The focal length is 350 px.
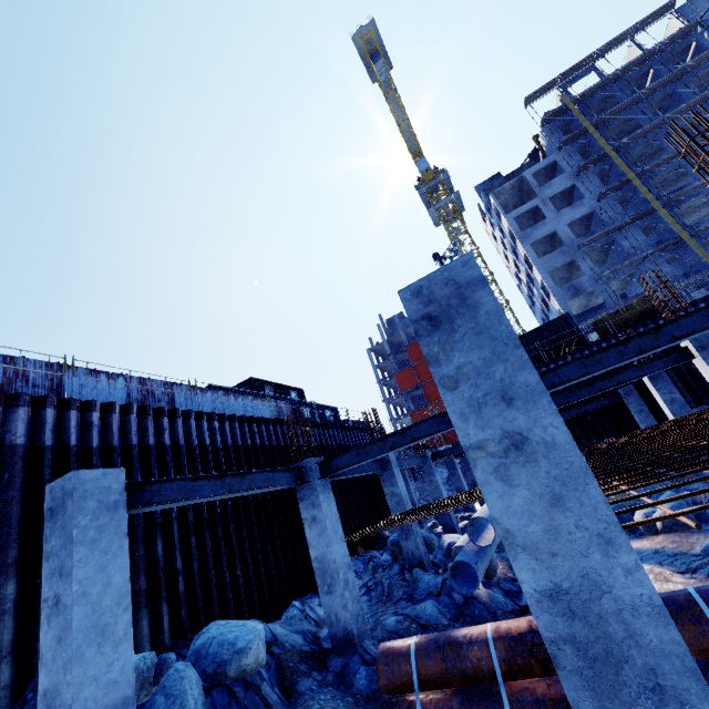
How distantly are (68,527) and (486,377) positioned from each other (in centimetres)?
483

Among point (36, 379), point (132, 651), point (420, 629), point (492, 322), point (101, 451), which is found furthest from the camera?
point (36, 379)

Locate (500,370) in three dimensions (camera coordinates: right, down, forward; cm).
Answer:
(94, 10, 229)

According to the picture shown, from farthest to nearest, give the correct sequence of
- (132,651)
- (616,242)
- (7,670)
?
(616,242), (7,670), (132,651)

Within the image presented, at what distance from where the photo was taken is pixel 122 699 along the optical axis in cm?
372

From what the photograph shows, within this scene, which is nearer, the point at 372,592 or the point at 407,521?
the point at 407,521

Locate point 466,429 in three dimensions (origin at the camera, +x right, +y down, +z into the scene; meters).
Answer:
(0.73, 0.49, 2.30)

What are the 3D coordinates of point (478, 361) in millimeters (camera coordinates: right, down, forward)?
(824, 48, 2365)

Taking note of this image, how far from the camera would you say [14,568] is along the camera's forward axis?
6.80 meters

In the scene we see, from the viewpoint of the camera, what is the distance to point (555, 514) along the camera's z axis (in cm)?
199

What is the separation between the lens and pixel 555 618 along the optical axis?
6.20 feet

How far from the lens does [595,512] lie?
6.27ft

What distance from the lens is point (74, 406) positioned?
896cm

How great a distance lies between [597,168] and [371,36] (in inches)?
1275

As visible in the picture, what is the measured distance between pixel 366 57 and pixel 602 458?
5768cm

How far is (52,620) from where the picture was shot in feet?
12.5

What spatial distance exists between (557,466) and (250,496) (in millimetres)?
12672

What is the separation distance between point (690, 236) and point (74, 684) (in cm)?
4481

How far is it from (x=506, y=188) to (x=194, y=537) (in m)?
48.0

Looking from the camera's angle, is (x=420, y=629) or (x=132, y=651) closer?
(x=132, y=651)

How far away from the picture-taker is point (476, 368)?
236 centimetres

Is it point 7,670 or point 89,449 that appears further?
point 89,449

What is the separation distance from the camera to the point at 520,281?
54.6m
